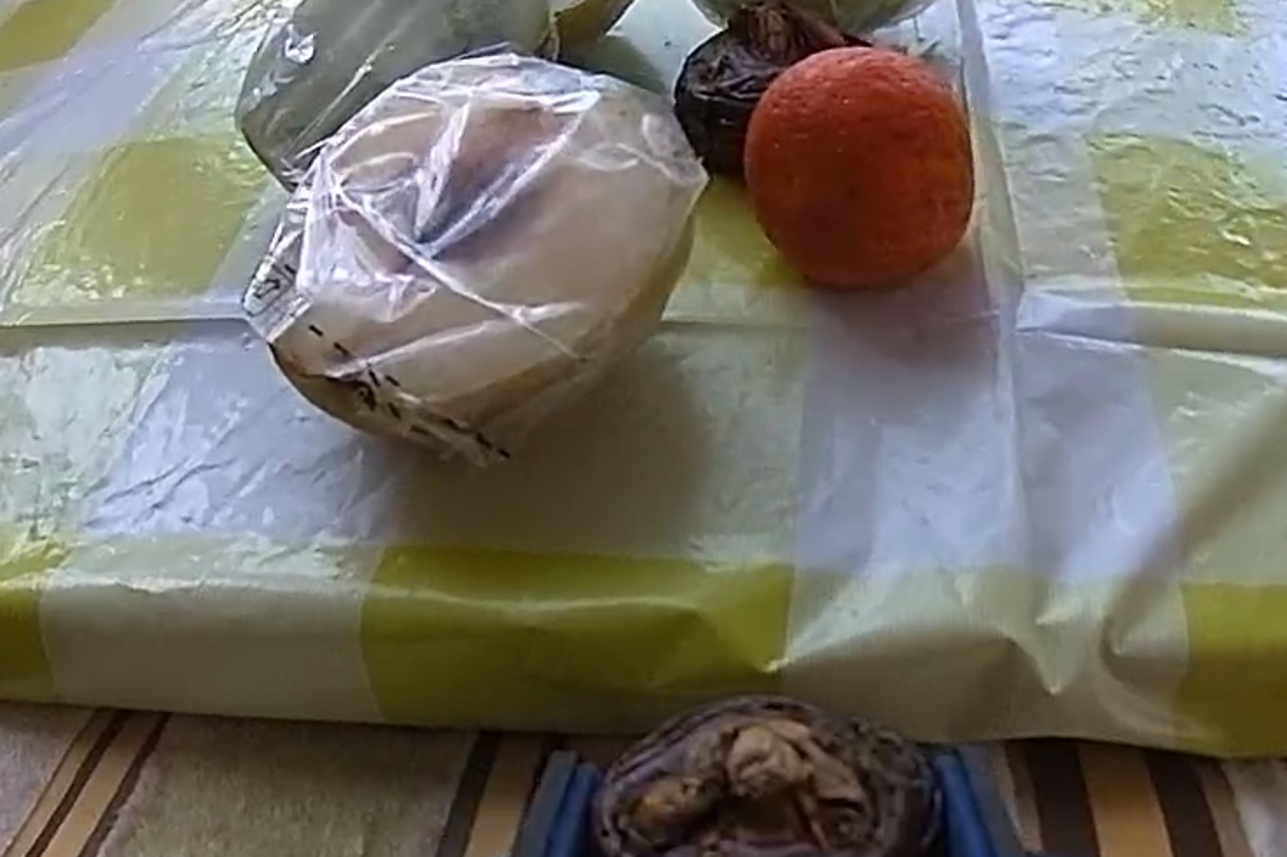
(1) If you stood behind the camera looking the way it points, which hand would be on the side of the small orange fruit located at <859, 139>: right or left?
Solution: right
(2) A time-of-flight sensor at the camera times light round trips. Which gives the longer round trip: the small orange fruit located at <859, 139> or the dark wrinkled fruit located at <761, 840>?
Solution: the small orange fruit
